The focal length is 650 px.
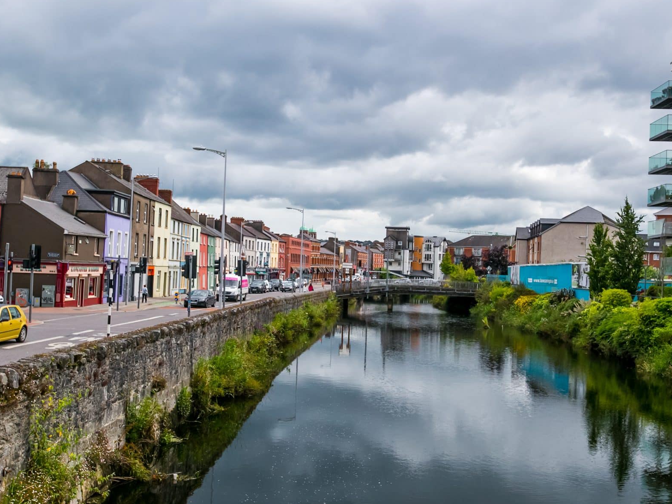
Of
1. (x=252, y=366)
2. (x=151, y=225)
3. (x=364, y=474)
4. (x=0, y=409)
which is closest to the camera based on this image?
(x=0, y=409)

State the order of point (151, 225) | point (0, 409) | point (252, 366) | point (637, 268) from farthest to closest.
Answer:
point (151, 225) → point (637, 268) → point (252, 366) → point (0, 409)

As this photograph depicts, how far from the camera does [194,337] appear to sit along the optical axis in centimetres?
1895

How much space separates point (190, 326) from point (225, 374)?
3.26 m

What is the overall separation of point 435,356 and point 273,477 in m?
22.1

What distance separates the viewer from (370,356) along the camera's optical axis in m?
34.9

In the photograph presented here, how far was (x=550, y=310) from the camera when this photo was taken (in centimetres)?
4714

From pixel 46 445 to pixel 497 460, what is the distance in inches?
403

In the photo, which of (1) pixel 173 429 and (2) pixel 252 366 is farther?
(2) pixel 252 366

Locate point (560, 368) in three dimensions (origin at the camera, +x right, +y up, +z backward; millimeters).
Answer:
(10545, -5488, -30146)

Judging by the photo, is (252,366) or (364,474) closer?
(364,474)

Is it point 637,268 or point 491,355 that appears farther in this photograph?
point 637,268

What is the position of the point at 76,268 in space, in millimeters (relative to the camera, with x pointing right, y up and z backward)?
(-15768, -995, -40606)

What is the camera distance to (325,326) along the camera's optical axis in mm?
50983

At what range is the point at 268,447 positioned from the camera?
16.3 m

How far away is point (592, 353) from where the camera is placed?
3475 centimetres

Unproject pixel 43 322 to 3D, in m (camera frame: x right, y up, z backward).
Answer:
(-12.53, -3.03, -28.66)

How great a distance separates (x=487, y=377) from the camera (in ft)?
91.7

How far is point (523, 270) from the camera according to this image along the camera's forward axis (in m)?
63.4

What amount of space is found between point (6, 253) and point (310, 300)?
2832cm

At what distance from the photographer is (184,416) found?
17.5 metres

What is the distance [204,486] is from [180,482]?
0.48 m

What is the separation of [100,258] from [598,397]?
1313 inches
